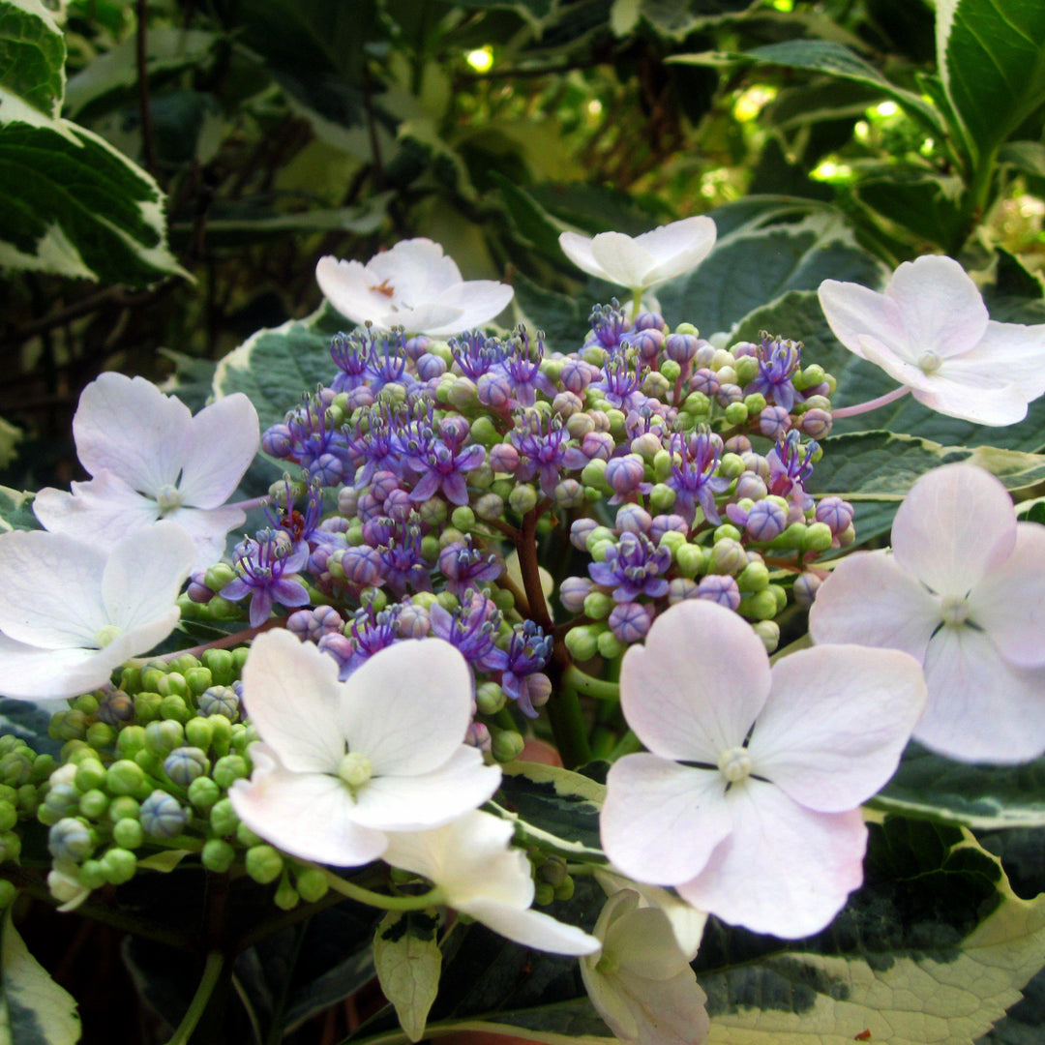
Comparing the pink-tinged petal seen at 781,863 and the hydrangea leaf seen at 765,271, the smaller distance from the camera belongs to the pink-tinged petal.
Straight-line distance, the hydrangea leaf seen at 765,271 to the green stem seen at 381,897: 6.9 in.
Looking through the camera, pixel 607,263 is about 9.4 in away.
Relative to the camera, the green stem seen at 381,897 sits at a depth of 6.9 in.
